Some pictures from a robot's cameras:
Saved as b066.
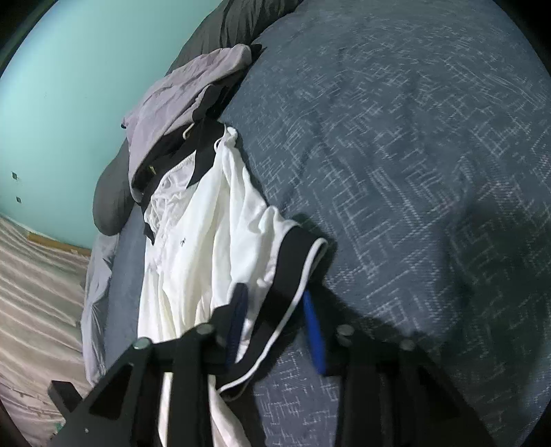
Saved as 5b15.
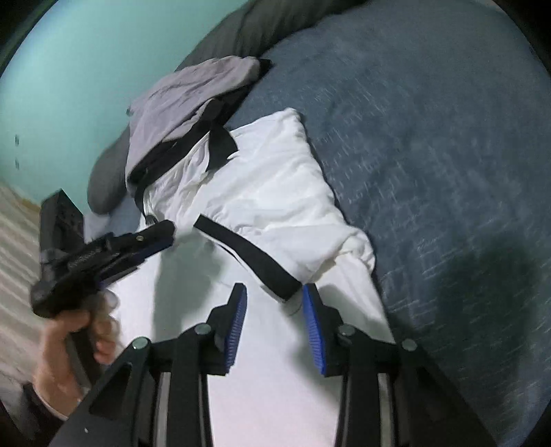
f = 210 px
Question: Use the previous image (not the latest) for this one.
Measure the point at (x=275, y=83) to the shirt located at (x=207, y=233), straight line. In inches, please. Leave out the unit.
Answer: 9.0

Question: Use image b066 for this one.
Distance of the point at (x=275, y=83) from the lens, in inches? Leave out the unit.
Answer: 9.5

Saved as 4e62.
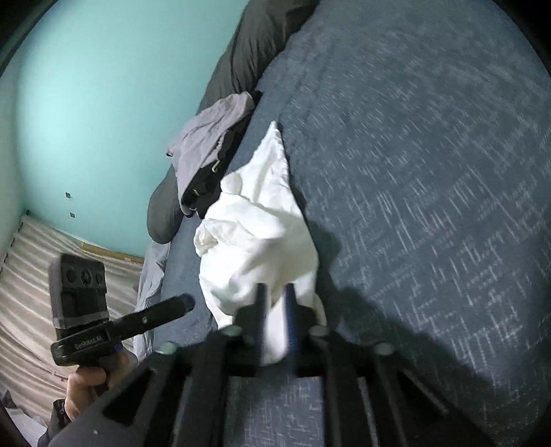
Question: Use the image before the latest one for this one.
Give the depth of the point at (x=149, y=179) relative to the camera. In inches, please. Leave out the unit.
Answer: 14.6

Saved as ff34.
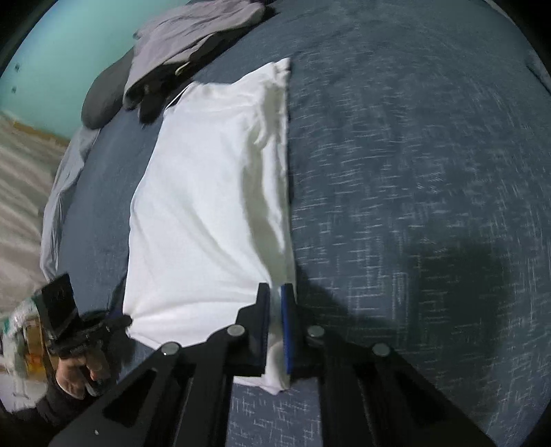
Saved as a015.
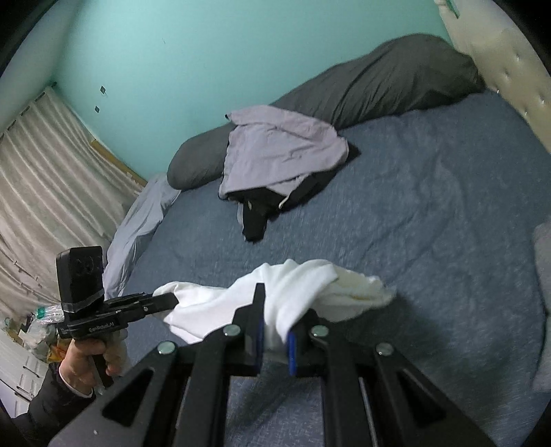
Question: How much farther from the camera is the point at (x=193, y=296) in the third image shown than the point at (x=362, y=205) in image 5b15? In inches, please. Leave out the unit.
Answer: 15.0

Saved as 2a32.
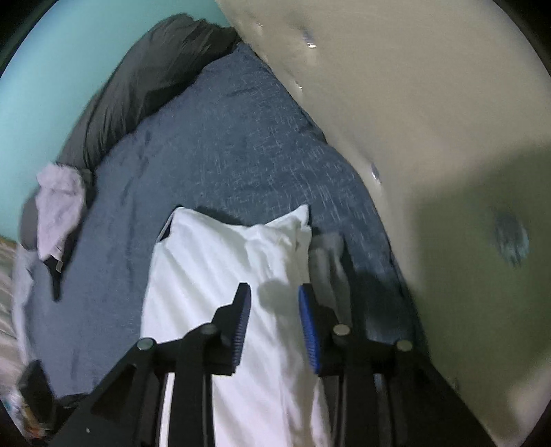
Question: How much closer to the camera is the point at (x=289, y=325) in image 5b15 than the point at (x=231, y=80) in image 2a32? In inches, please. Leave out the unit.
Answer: 9.8

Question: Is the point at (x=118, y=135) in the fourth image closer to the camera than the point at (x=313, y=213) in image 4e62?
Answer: No.

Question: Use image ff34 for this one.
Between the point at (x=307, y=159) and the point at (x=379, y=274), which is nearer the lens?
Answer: point at (x=379, y=274)

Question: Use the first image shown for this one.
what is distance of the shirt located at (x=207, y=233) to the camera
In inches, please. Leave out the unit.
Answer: 7.3

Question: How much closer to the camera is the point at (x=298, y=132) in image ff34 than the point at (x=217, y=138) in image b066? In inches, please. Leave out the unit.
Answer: 2.9

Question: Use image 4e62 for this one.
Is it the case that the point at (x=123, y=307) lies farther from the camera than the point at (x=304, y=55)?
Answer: Yes.

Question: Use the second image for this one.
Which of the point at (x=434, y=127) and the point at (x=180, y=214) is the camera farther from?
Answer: point at (x=180, y=214)

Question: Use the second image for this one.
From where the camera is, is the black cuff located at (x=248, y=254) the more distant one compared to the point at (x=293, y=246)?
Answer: Yes.

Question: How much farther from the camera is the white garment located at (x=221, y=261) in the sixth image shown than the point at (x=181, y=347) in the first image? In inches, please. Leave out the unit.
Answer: 4.7

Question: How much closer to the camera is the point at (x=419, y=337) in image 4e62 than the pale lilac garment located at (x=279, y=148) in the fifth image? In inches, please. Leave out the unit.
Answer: 23.6

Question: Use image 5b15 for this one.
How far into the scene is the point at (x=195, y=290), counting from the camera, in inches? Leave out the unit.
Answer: 7.9

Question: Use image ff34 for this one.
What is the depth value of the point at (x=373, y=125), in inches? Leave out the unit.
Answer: 5.8

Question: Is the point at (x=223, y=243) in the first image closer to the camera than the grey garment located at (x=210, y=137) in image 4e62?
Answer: Yes.

